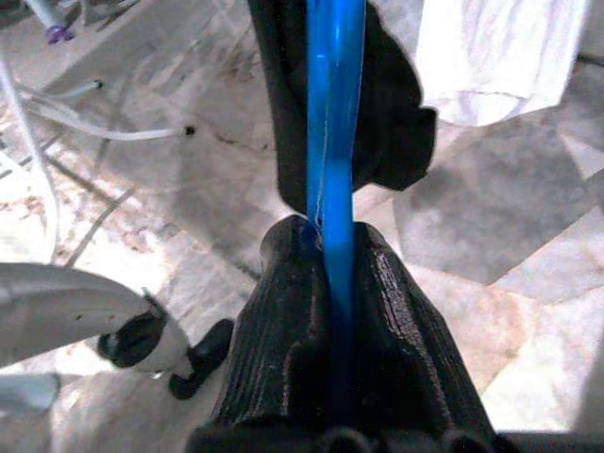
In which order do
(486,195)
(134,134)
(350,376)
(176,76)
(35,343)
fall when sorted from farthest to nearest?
(176,76)
(134,134)
(486,195)
(35,343)
(350,376)

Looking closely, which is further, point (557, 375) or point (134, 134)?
point (134, 134)

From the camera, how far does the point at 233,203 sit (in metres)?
0.978

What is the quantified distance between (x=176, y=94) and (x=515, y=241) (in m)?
1.049

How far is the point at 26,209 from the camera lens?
109.8cm

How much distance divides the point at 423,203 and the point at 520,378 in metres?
0.403

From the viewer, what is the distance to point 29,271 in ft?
1.184

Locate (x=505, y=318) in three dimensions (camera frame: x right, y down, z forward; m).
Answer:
(0.401, 0.185, 0.755)

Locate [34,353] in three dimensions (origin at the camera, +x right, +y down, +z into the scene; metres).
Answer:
(-0.258, 0.124, 0.368)

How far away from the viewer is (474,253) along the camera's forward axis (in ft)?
2.706

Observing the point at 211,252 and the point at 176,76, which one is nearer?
the point at 211,252

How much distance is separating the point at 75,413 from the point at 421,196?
35.31 inches

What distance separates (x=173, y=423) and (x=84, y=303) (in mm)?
489

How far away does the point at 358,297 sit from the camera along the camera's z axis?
0.225 feet

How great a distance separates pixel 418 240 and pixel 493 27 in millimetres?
432

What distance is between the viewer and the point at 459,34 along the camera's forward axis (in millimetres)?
682

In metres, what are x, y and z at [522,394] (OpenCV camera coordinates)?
(0.397, 0.307, 0.690)

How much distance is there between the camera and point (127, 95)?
49.27 inches

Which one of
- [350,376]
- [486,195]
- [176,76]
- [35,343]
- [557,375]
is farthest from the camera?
[176,76]

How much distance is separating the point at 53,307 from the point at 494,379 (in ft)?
2.354

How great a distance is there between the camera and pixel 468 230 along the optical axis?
0.851 meters

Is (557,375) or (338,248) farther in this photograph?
(557,375)

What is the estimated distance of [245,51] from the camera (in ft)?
4.133
